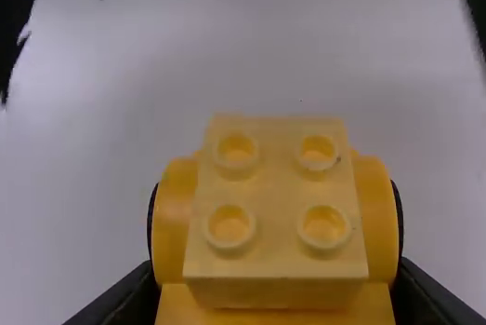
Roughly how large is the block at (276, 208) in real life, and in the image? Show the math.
Actual size ≈ 3.9 cm
Endpoints: (275, 307), (277, 118)
Size in the image = √((277 − 275)² + (307 − 118)²) = 189 px
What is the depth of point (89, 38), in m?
0.19
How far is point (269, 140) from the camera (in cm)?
7.9
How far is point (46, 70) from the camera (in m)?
0.17
